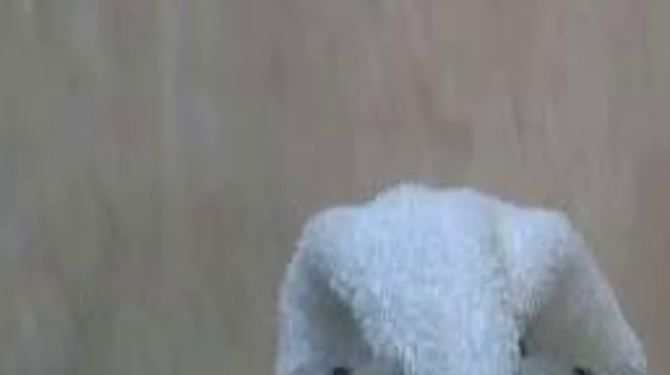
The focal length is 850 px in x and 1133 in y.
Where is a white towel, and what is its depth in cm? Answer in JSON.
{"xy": [444, 282], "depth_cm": 17.6}
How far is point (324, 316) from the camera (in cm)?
19.2
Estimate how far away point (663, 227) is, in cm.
30.0
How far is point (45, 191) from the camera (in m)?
0.267
